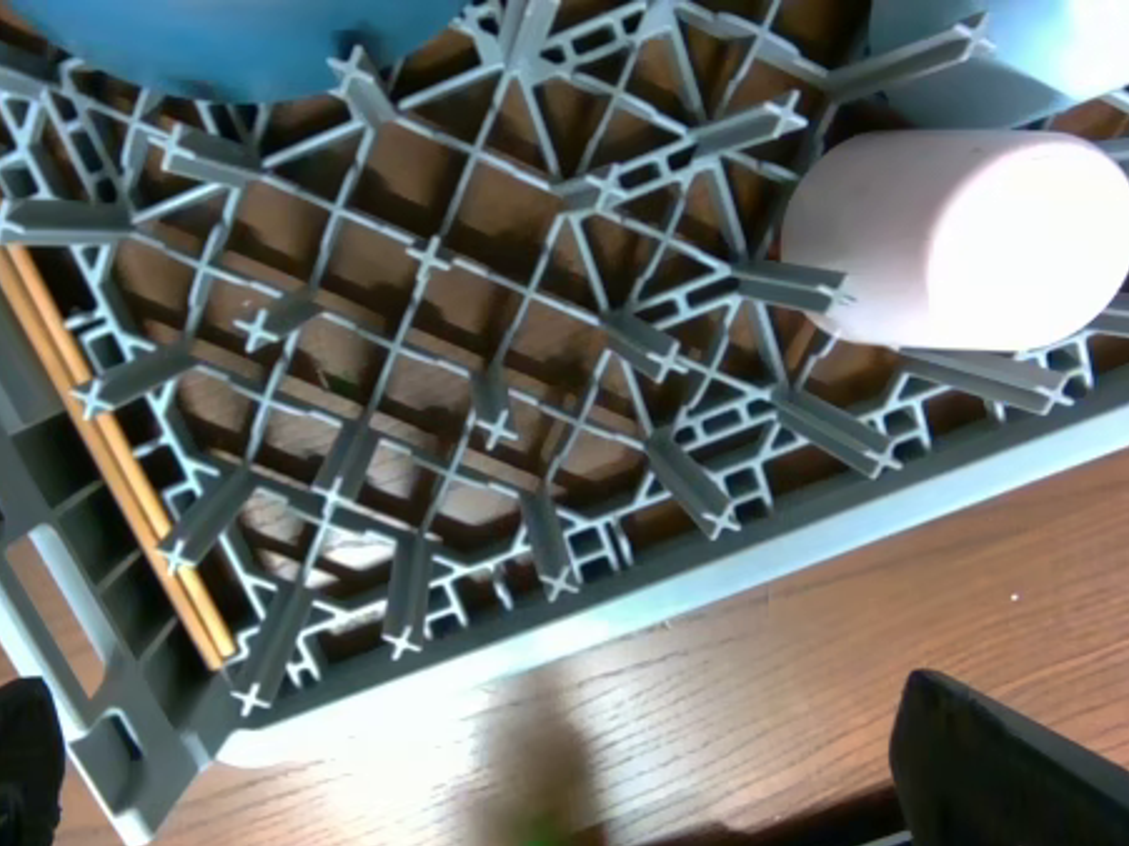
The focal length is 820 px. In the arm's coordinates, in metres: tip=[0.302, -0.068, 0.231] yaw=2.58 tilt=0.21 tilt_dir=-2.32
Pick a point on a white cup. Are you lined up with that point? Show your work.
White cup: pixel (975, 224)
Where the gripper would land: (459, 404)
Gap right in the image ≈ 0.135 m
Gap up in the image ≈ 0.067 m
Image right, in the arm's axes = (cos(yaw), sin(yaw)) = (cos(2.58), sin(2.58)) = (-0.846, 0.533)
Image up, in the arm's axes = (-sin(yaw), cos(yaw)) = (-0.533, -0.846)
Move = gap right × image right + gap up × image up = 0.135 × (-0.846, 0.533) + 0.067 × (-0.533, -0.846) = (-0.150, 0.015) m
New position = tip + move = (0.302, -0.068) + (-0.150, 0.015) = (0.152, -0.053) m
Distance to move = √((-0.150)² + 0.015²) = 0.151 m
Lined up (within 0.02 m)? 0.151 ≥ 0.02, so no
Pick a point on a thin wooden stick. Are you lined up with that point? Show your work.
Thin wooden stick: pixel (13, 264)
Where the gripper would land: (459, 404)
Gap right in the image ≈ -0.160 m
Gap up in the image ≈ 0.054 m
Image right, in the arm's axes = (cos(yaw), sin(yaw)) = (cos(2.58), sin(2.58)) = (-0.846, 0.533)
Image up, in the arm's axes = (-sin(yaw), cos(yaw)) = (-0.533, -0.846)
Move = gap right × image right + gap up × image up = -0.160 × (-0.846, 0.533) + 0.054 × (-0.533, -0.846) = (0.107, -0.131) m
New position = tip + move = (0.302, -0.068) + (0.107, -0.131) = (0.409, -0.199) m
Distance to move = √(0.107² + (-0.131)²) = 0.169 m
Lined up (within 0.02 m)? 0.169 ≥ 0.02, so no
